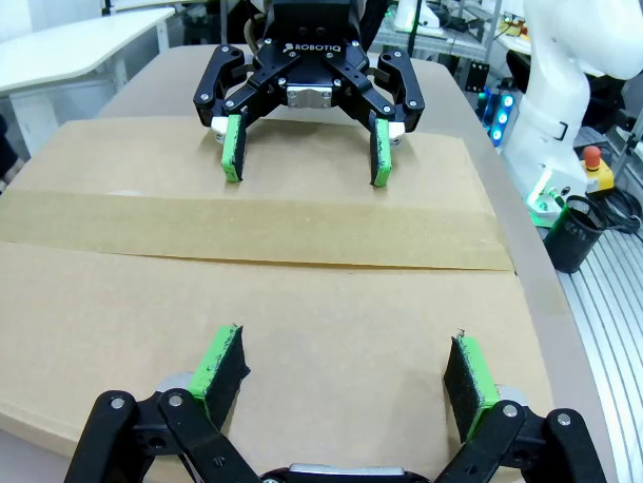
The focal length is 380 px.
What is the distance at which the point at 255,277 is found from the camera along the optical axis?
0.17 metres

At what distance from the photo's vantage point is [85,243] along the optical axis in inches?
7.08

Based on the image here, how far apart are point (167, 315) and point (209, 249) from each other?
0.04 m

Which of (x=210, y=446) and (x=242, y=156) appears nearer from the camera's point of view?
(x=210, y=446)

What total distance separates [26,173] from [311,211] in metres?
0.22

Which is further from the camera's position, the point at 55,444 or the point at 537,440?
the point at 55,444

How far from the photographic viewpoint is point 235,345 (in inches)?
5.00

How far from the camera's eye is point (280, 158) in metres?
0.24

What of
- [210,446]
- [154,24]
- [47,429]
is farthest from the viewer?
[154,24]

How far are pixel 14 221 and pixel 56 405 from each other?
14.1 cm

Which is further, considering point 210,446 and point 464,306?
point 464,306

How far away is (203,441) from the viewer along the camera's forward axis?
7.7 cm

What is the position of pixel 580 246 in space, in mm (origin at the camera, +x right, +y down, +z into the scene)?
(354, 3, 439)

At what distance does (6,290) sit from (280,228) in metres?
0.16

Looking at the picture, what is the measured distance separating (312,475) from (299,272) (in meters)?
0.11

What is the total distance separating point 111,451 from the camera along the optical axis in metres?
0.07

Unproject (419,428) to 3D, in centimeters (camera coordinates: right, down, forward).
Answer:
(3.6, 6.9, 12.5)

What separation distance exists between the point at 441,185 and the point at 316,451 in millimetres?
174

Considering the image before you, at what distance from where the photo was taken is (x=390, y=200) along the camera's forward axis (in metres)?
0.21

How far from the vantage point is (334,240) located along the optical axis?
0.19 metres

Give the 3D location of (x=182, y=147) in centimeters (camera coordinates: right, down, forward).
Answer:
(-9.5, -6.5, 24.5)

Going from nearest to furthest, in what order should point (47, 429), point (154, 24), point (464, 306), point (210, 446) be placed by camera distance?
point (210, 446) < point (47, 429) < point (464, 306) < point (154, 24)

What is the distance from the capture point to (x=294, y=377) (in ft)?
0.45
